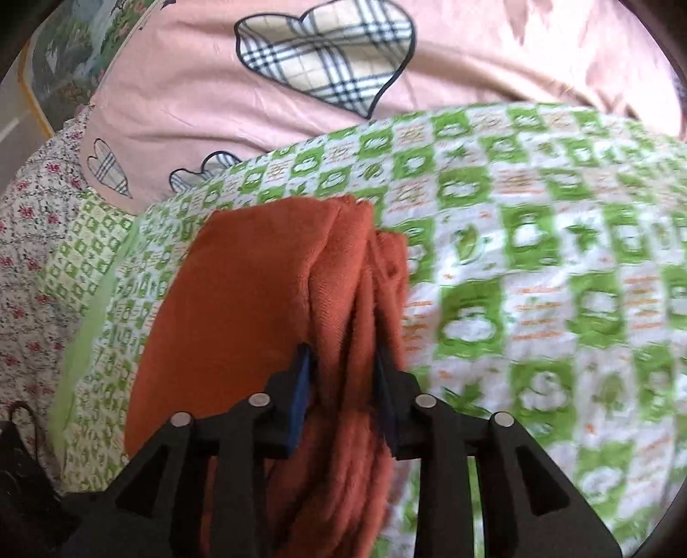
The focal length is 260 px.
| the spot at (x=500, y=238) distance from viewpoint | 5 in |
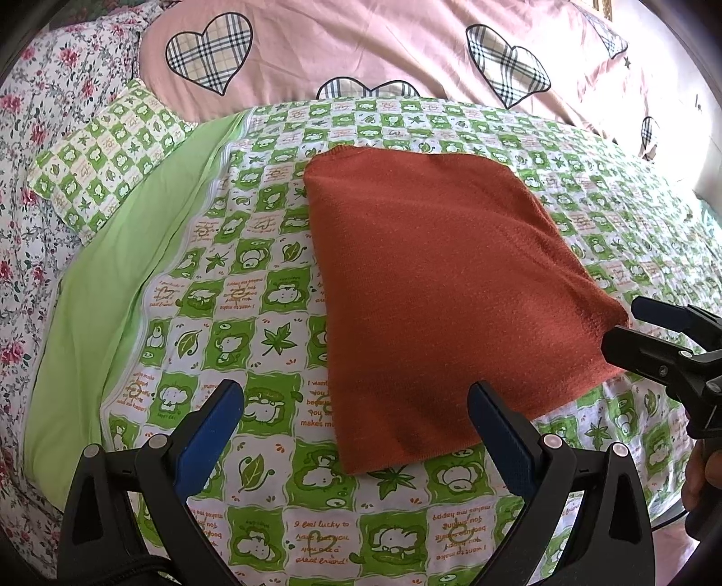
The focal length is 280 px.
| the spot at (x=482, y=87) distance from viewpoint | 16 in |
